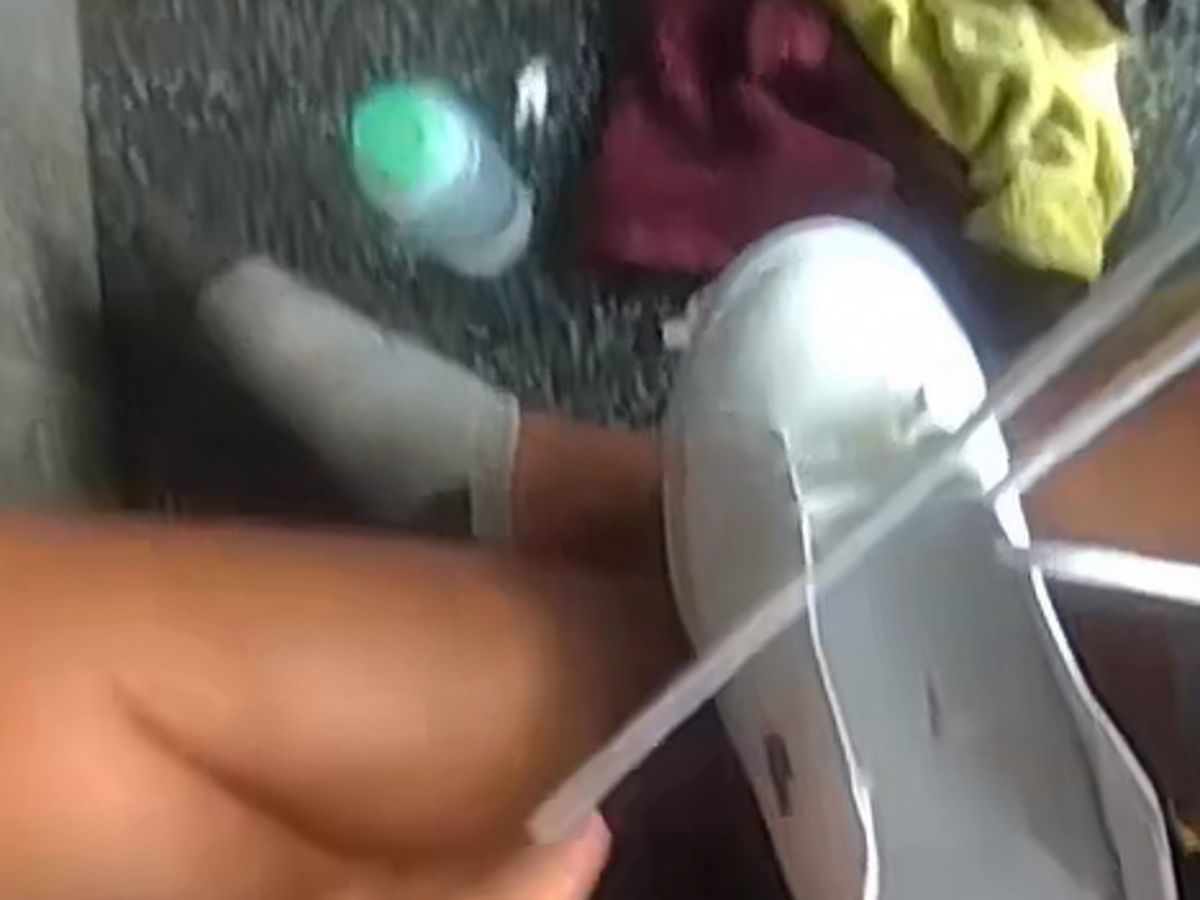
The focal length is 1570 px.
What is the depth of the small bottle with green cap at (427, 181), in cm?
56.4
